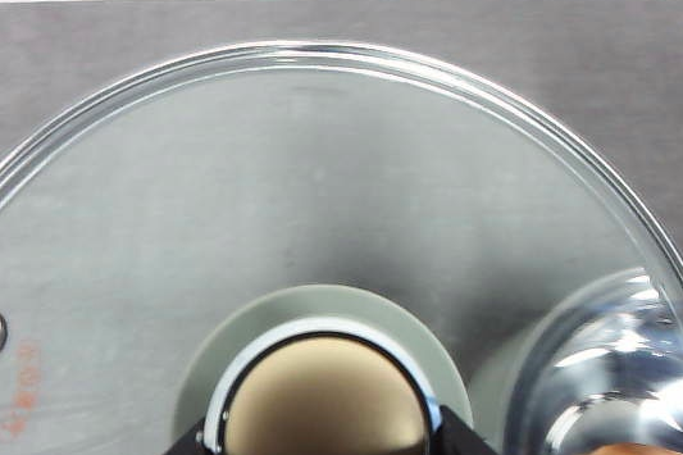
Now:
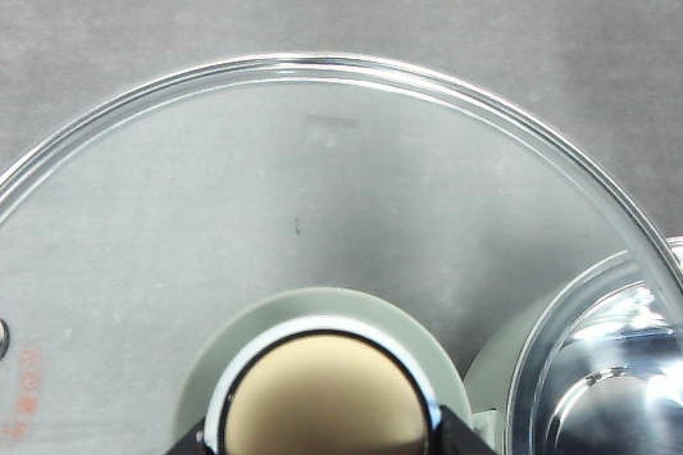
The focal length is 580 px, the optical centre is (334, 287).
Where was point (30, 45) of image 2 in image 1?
[23, 90]
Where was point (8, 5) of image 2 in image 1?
[2, 52]
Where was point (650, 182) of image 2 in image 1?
hidden
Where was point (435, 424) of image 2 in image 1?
on the gripper
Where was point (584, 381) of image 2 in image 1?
[575, 408]
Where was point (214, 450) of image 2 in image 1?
on the gripper
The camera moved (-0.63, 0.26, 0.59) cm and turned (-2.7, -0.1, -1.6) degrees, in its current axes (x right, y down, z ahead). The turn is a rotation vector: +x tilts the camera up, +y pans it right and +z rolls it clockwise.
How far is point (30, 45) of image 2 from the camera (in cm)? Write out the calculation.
In image 1: (23, 90)
Lens distortion: small
With the camera's turn undone = (23, 90) rotated by (2.7, 0.1, 1.6) degrees = (25, 50)
Disparity in x = 25 - 30 = -5 px, too small to triangulate
Depth by eye: about 53.6 cm
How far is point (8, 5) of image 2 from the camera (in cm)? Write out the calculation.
In image 1: (2, 52)
Lens distortion: small
With the camera's turn undone = (2, 52) rotated by (2.7, 0.1, 1.6) degrees = (4, 10)
Disparity in y = 10 - 5 = 5 px, too small to triangulate
Depth by eye: about 55.3 cm
